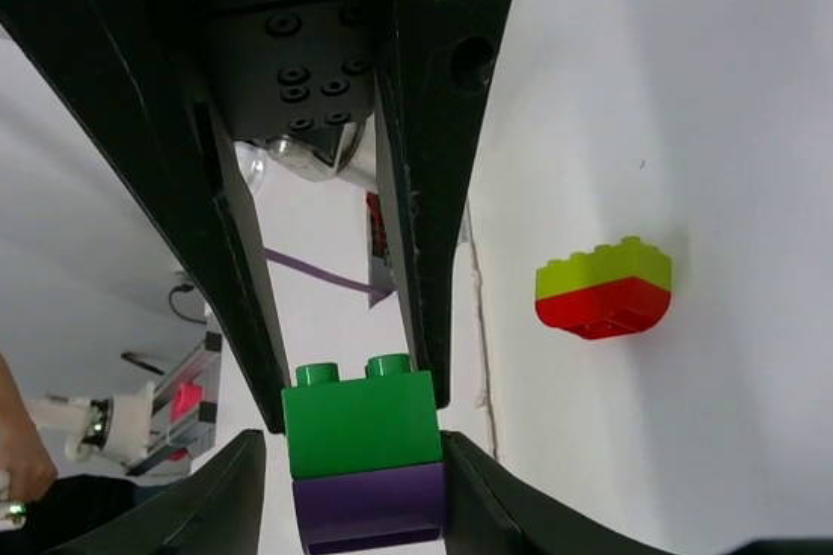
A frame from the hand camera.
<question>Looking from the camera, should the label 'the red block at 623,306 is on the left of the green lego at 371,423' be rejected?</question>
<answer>yes</answer>
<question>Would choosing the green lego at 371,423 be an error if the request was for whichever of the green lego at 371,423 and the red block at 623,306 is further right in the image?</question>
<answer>yes</answer>
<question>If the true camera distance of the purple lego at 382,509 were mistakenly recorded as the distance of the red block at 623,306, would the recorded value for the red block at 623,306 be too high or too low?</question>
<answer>too low</answer>
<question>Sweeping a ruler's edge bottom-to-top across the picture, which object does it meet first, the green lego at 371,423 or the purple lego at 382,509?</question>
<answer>the purple lego</answer>
